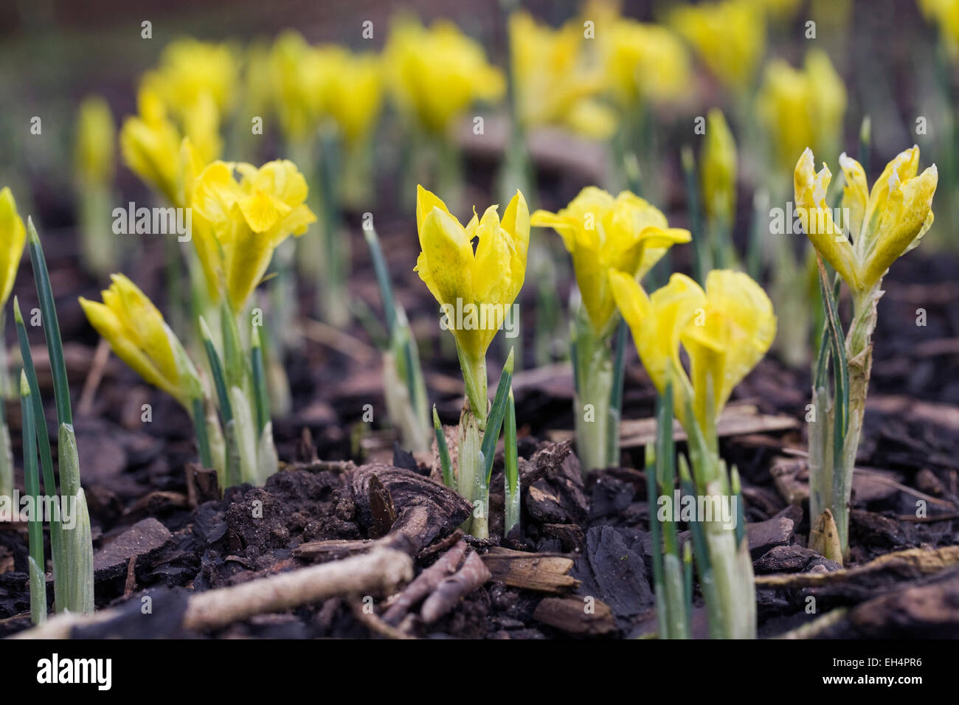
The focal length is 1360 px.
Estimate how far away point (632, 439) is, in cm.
44.6
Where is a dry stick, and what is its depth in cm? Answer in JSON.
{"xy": [265, 595], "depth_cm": 32.0}
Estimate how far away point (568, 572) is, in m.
0.363
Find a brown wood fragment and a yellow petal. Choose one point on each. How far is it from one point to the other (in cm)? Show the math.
Brown wood fragment: at (723, 428), depth ≈ 45.0 cm
Yellow petal: at (727, 338), depth ≈ 32.4 cm
Gap across the image ≈ 3.6 cm
Depth gap = 45.0 - 32.4 = 12.6 cm
Distance = √(gap across the image² + depth gap²) = √(3.6² + 12.6²) = 13.1 cm
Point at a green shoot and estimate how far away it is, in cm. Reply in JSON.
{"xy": [37, 504], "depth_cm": 34.9}
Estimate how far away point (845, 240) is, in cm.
34.2
